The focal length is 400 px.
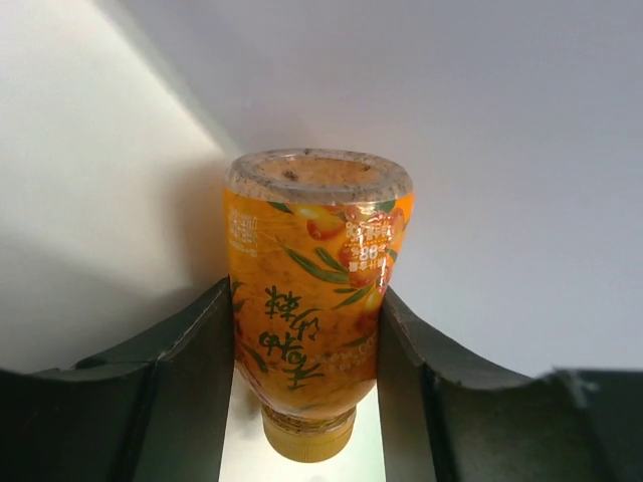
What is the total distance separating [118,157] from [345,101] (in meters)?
0.076

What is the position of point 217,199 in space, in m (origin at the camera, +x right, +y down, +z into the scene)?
(-0.037, -0.017, 0.145)

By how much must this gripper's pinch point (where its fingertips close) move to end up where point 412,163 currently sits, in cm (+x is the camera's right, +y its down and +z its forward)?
(4.2, -5.0, 0.9)

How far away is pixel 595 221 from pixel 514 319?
0.104 meters

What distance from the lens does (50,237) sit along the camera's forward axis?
93mm

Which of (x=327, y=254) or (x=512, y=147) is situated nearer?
(x=327, y=254)

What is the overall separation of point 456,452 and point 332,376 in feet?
0.212

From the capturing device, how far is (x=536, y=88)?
12.5 cm

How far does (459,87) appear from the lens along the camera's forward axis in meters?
0.128

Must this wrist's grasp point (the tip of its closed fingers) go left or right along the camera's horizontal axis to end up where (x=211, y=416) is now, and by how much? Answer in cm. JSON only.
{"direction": "left", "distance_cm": 2.5}

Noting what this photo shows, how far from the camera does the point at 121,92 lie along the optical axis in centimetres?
10.8

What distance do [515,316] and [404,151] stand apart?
6.21 inches

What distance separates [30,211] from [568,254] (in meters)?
0.215

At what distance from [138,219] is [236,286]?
3.5 centimetres

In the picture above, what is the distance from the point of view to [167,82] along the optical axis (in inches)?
4.83

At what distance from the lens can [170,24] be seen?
0.121m

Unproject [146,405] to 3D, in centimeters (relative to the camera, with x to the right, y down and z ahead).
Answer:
(-3.0, 2.8, 6.9)

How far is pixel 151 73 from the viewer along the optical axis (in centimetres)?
11.7

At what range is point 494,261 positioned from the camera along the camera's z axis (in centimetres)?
21.0

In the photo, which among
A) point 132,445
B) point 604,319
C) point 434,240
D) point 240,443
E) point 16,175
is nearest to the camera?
point 132,445

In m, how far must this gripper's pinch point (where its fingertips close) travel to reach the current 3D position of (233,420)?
0.062

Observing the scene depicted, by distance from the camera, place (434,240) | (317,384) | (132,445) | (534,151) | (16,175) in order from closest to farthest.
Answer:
(132,445), (16,175), (317,384), (534,151), (434,240)

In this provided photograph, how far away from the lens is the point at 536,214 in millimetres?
172

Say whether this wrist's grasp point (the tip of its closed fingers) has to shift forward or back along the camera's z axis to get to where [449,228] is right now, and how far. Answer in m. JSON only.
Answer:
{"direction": "forward", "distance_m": 0.044}

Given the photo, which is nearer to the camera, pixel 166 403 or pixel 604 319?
pixel 166 403

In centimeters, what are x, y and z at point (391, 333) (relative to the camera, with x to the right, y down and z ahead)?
(1.9, 2.4, 10.6)

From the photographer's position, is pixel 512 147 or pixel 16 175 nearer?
pixel 16 175
